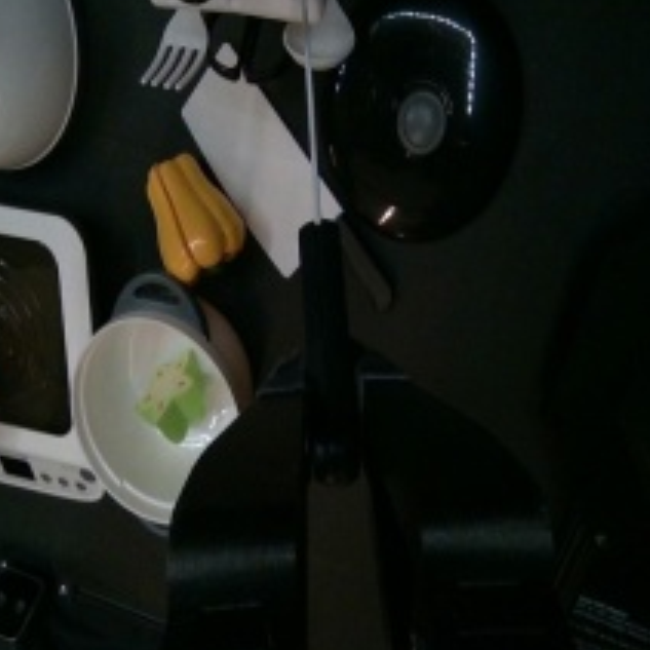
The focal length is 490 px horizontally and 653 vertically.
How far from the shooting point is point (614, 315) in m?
0.294

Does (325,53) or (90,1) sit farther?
(90,1)

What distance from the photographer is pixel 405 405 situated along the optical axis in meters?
0.102

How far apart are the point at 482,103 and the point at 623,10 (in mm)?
78

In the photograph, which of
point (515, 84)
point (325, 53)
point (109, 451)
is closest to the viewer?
point (325, 53)

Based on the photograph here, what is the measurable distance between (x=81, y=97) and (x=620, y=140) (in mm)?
322

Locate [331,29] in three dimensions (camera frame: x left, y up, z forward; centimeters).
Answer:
(-0.2, 9.1, 19.6)

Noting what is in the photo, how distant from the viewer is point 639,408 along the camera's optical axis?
262 mm

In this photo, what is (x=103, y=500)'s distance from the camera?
40.3 cm

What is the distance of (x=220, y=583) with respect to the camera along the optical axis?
71 millimetres

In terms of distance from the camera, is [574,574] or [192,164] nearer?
[192,164]

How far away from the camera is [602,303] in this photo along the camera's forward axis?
1.001 ft

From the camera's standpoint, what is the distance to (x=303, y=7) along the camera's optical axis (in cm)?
18.1

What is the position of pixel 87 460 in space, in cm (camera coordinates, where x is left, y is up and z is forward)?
(15.7, -6.7, 31.3)

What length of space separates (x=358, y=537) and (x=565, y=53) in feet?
0.919

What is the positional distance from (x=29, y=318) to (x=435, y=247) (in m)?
0.268

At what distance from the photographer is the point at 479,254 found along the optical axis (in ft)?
0.984

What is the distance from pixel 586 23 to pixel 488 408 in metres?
0.180

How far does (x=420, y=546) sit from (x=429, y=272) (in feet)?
0.798

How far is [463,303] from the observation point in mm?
311

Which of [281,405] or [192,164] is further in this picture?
[192,164]

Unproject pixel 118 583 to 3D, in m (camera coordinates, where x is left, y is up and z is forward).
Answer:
(0.189, -0.177, 0.433)

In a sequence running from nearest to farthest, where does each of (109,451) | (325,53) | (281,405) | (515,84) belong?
(281,405) < (325,53) < (515,84) < (109,451)
